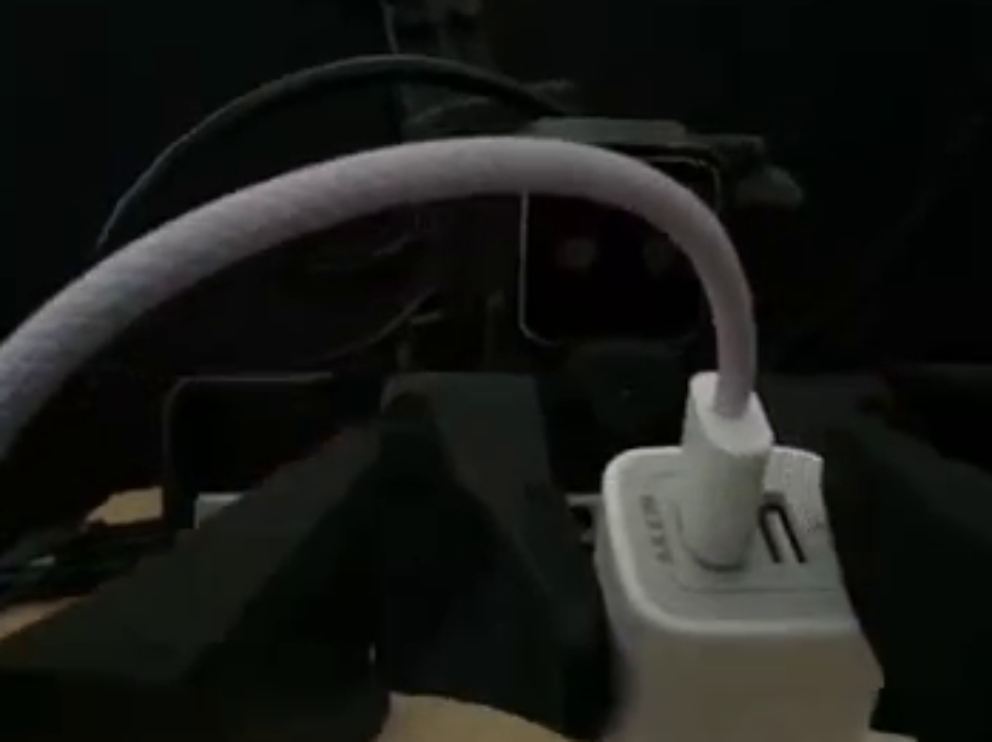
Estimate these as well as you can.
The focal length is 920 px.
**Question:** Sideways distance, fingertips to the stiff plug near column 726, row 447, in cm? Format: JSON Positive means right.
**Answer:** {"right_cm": 1.4}

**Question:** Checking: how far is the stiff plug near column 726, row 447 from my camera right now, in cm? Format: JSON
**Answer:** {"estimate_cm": 10.9}

